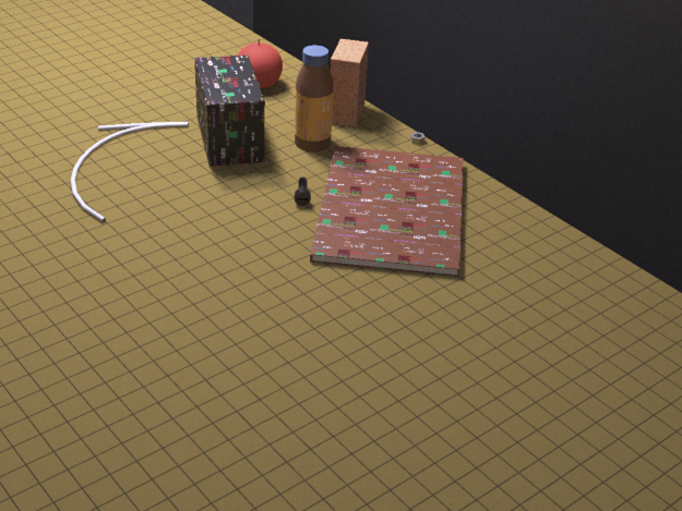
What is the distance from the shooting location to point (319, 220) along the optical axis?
3.797 feet

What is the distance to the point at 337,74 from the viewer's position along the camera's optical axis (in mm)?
1313

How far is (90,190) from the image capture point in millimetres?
1206

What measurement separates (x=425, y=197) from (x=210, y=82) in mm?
294

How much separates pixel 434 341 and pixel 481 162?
81.9 centimetres

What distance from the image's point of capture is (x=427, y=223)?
45.73 inches

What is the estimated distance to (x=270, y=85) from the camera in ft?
4.641

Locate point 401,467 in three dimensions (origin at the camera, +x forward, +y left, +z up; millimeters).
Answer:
(881, -50, -179)

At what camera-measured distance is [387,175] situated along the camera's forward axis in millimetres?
1240

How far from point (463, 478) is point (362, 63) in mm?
625

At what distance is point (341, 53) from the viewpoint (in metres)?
1.315

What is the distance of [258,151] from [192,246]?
189 mm

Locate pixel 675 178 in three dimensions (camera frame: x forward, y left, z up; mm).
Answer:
(1474, -470, 109)

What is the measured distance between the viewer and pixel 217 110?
3.994 feet

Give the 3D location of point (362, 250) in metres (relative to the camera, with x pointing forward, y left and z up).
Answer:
(1.116, -0.023, 0.006)

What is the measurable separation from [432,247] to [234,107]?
292 millimetres

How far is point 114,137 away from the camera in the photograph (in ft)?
4.267
